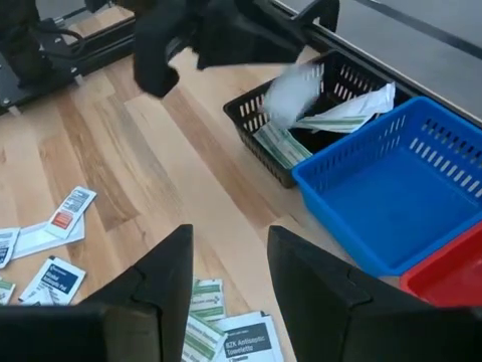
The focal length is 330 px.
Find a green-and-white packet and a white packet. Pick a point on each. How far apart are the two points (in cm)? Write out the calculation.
Green-and-white packet: at (207, 295), depth ≈ 28.7 cm
White packet: at (60, 225), depth ≈ 35.7 cm
Gap across the image ≈ 16.8 cm
Depth gap = 35.7 − 28.7 = 7.0 cm
Total distance = √(gap across the image² + depth gap²) = √(16.8² + 7.0²) = 18.2 cm
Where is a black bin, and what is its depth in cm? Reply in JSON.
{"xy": [350, 79], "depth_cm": 36.4}
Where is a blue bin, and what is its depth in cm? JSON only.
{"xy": [413, 179], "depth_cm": 31.4}
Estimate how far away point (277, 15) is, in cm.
26.9
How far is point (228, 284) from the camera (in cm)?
29.1
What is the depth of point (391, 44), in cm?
176.9
